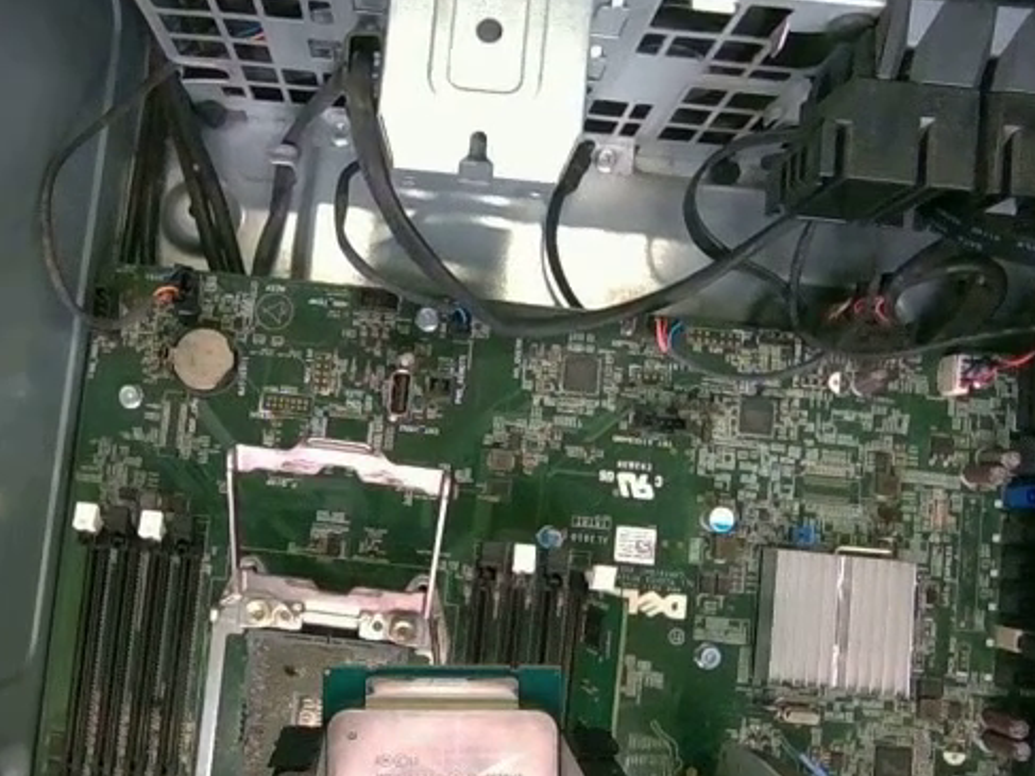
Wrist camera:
Question: Is the finned heatsink more than 30 mm wide from edge to edge? (Y/N)
Answer: Y

Question: On the screen, to get to the cpu cover seen at [338, 462], which vertical direction does the finned heatsink need to take?
Answer: up

Question: Determine if the cpu cover seen at [338, 462] sits right or left of the finned heatsink in the picture.
Answer: left

